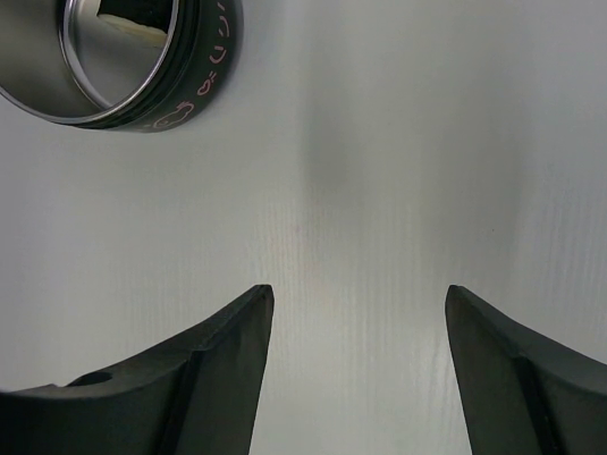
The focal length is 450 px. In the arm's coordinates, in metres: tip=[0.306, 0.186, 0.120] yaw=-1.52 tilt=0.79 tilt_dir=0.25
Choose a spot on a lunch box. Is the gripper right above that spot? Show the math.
Lunch box: at (109, 40)
Where the gripper would land: (397, 253)
Gap right in the image ≈ -0.172 m
Gap up in the image ≈ 0.128 m
Image right, in the arm's axes = (cos(yaw), sin(yaw)) = (cos(-1.52), sin(-1.52)) = (0.051, -0.999)
Image up, in the arm's axes = (-sin(yaw), cos(yaw)) = (0.999, 0.051)
Move = gap right * image right + gap up * image up = -0.172 * (0.051, -0.999) + 0.128 * (0.999, 0.051) = (0.119, 0.178) m
Target = tip + move = (0.306, 0.186) + (0.119, 0.178) = (0.425, 0.364) m
Length of the move = sqrt(0.119^2 + 0.178^2) = 0.214 m
Lined up (within 0.02 m)? 0.214 >= 0.02, so no
